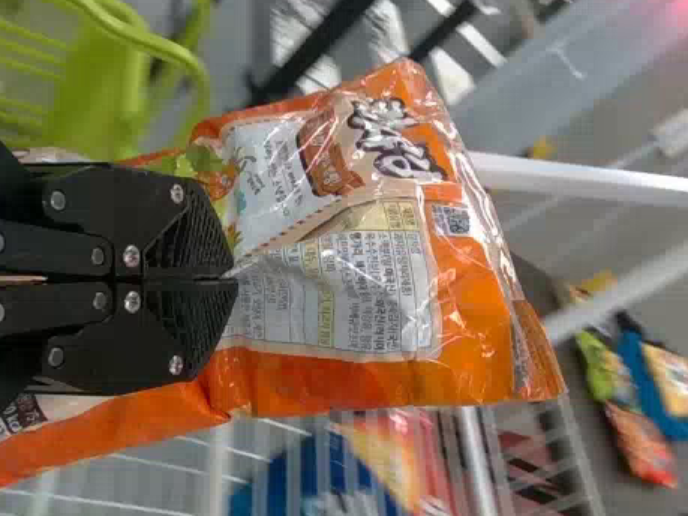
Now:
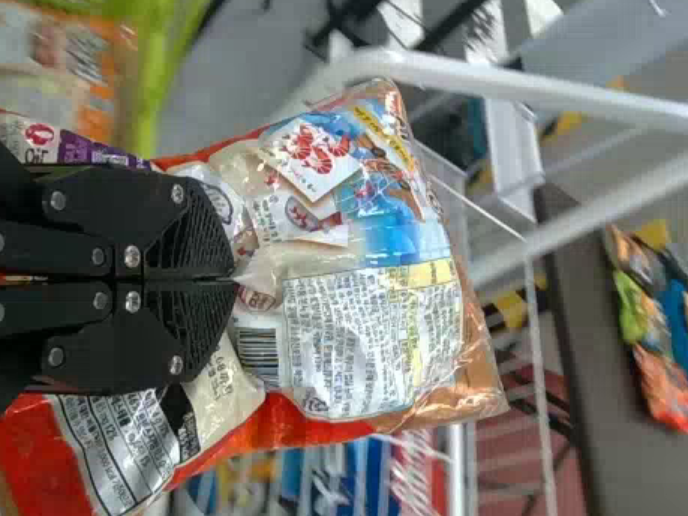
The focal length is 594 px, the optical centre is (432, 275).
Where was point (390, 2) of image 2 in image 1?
[309, 76]
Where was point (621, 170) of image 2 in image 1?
[559, 226]
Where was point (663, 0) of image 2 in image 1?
[579, 65]
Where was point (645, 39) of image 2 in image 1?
[565, 101]
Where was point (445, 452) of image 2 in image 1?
out of view
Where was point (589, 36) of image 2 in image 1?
[513, 101]
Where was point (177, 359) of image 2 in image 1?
on the gripper
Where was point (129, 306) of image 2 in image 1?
on the gripper
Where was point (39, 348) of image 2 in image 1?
on the gripper
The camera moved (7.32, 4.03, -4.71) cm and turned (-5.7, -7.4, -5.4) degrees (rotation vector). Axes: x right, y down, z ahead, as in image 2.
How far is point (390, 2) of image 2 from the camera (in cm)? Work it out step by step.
Same point in image 1: (309, 76)
Lens distortion: small
Corrected for the turn = (309, 76) rotated by (5.7, 7.4, 5.4) degrees = (406, 4)
Disparity in x = 406 − 390 = 16 px
Pixels from centre = 406 − 432 = -26 px
Depth = (focal length × move right − pixels from centre × move ahead) ÷ disparity = (594 × 7.32 − (-26) × (-4.71)) ÷ 16 = (4348.08 − 122.46) ÷ 16 = 4225.62 ÷ 16 = 264.1 cm
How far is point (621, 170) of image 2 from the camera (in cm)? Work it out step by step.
Same point in image 1: (559, 226)
Lens distortion: small
Corrected for the turn = (559, 226) rotated by (5.7, 7.4, 5.4) degrees = (651, 179)
Disparity in x = 651 − 621 = 30 px
Pixels from centre = 651 − 432 = 219 px
Depth = (focal length × move right − pixels from centre × move ahead) ÷ disparity = (594 × 7.32 − 219 × (-4.71)) ÷ 30 = (4348.08 − (-1031.49)) ÷ 30 = 5379.57 ÷ 30 = 179.3 cm
